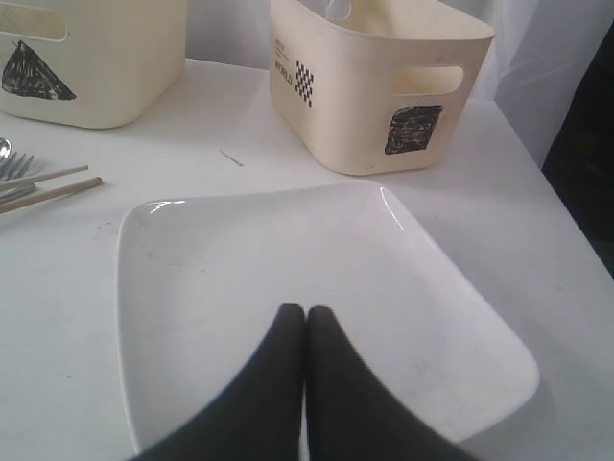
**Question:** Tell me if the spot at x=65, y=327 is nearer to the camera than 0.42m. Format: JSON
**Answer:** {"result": true}

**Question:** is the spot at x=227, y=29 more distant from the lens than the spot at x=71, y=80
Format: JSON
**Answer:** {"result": true}

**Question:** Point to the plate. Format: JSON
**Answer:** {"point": [289, 241]}

